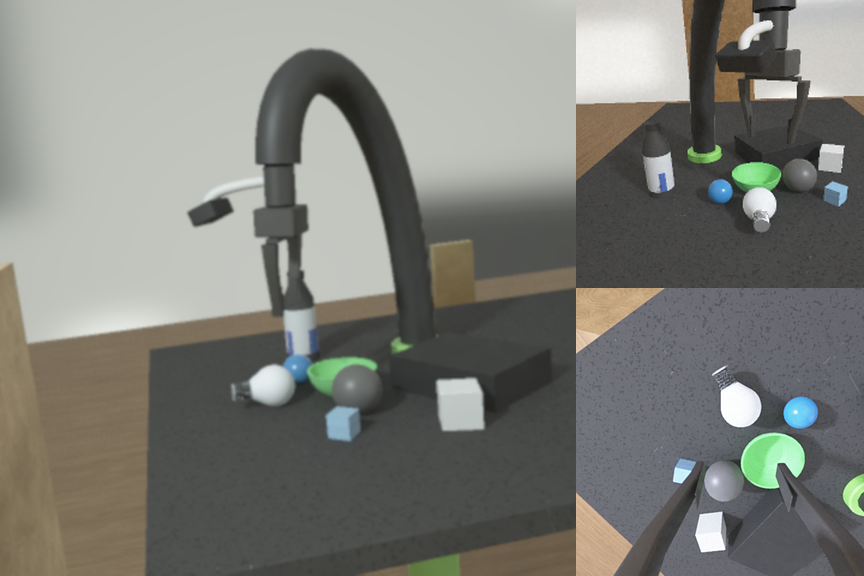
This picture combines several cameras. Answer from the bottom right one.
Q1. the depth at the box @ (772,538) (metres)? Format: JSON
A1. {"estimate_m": 0.302}

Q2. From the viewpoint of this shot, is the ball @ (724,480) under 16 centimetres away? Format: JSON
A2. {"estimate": false}

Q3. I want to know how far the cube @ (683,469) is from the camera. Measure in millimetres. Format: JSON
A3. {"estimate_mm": 286}

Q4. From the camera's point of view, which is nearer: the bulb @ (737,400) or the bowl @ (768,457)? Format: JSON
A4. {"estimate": "bulb"}

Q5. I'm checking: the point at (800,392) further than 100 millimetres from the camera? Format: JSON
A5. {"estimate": true}

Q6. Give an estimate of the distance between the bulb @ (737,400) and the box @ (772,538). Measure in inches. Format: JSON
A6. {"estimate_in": 10.4}

